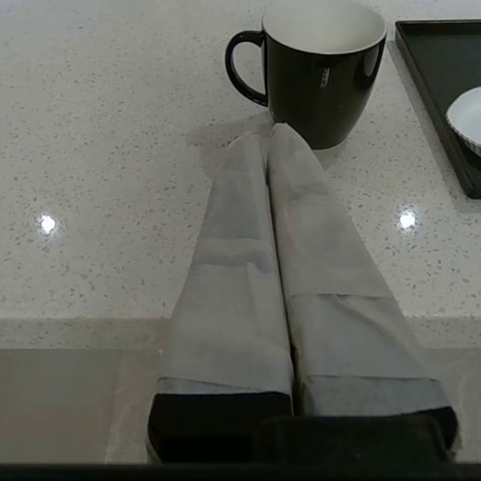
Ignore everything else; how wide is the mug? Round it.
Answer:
The mug has a width of 4 inches.
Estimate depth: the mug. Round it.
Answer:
The mug is at a depth of 15 inches.
